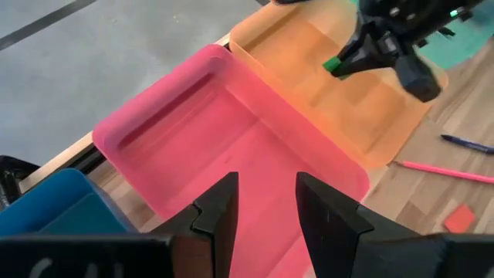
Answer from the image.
Estimate how far from the lens the pink bin @ (208, 126) is. I need it in inches. Leave out the unit. 13.5
gap between jaw tips and the pink pencil @ (412, 165), in inches? Leave out the unit. 12.8
Is the blue pen @ (458, 141) positioned to the left or right of the gripper in this frame? right
how far is the blue pen @ (458, 141) in front of gripper along the direction its pointing
I need it in inches. Leave out the unit. 9.9
what sideways move puts the gripper in line with the pink bin @ (208, 126), in inches? Leave out the unit. Positive means right. -2.6
